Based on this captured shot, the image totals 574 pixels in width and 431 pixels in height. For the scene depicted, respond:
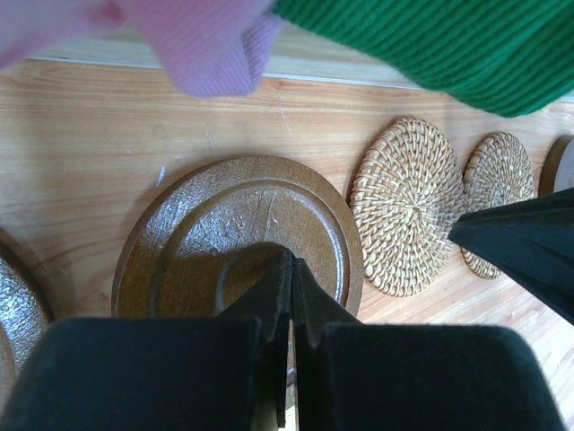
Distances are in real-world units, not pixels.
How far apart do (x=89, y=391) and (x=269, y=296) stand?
6.6 centimetres

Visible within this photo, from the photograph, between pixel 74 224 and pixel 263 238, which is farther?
pixel 263 238

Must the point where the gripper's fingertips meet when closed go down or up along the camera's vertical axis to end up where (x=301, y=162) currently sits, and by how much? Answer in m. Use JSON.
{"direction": "up", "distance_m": 0.044}

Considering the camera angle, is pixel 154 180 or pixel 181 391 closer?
pixel 181 391

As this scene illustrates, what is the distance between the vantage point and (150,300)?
0.115m

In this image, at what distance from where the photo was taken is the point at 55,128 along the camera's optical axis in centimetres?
10.3

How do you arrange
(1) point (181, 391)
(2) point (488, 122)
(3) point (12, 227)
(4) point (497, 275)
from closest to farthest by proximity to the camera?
1. (1) point (181, 391)
2. (3) point (12, 227)
3. (2) point (488, 122)
4. (4) point (497, 275)

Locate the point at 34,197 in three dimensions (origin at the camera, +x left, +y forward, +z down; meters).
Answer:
(0.076, 0.102, -0.006)

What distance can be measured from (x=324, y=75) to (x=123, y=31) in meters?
0.087

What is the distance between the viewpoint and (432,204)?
0.205 meters

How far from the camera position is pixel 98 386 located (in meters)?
0.031

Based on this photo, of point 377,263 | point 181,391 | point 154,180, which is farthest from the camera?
point 377,263

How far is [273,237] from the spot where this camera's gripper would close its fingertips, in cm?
1.5

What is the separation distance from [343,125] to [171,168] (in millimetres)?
85

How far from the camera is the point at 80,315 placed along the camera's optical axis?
0.112 m

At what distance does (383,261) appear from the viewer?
184 mm

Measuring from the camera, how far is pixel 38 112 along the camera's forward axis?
101 mm

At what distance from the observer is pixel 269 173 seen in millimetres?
135

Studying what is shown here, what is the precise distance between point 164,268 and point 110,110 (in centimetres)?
5.4

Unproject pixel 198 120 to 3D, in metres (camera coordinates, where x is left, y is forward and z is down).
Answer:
(0.034, 0.128, -0.036)

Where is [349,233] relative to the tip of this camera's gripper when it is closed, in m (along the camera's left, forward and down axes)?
(-0.027, 0.012, -0.012)

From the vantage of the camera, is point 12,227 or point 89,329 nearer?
point 89,329

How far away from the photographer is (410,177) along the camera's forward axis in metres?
0.191

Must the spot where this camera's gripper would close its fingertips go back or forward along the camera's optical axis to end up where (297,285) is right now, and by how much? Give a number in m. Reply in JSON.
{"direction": "back", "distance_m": 0.044}

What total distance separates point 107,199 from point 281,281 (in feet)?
0.205

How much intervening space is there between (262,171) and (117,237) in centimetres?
5.5

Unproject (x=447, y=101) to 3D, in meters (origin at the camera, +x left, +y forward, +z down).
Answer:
(-0.096, 0.214, -0.072)
